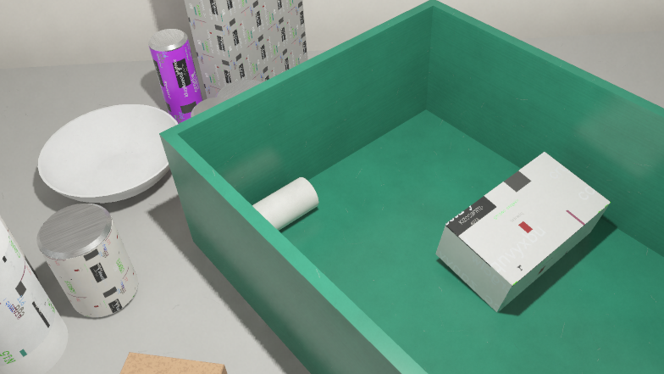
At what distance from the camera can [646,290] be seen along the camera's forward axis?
66.8cm

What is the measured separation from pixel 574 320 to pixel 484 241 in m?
0.126

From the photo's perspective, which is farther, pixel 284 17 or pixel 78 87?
pixel 78 87

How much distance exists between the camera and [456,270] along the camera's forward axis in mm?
680

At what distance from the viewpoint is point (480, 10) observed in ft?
3.488

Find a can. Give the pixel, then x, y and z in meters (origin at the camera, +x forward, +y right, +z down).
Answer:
(88, 259), at (0.617, -0.241, 0.072)

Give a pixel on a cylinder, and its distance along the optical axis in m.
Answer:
(288,203), 0.735 m

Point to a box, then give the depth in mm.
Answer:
[520,230], 652 mm

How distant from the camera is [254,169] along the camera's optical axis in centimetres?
73.6

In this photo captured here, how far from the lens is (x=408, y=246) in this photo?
2.388ft

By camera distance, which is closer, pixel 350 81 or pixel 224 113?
pixel 224 113

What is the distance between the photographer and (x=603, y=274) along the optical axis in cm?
68.6

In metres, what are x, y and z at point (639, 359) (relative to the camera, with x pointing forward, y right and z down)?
(0.612, 0.303, 0.169)

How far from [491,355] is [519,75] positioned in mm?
326

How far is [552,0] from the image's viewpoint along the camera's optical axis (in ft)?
3.456

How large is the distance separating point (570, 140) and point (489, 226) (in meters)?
0.162

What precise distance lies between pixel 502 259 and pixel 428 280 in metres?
0.096

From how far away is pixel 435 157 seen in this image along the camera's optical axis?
0.834 m

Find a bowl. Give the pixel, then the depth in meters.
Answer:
(107, 153), 0.870 meters

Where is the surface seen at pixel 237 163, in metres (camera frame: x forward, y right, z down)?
(0.712, -0.108, -0.027)
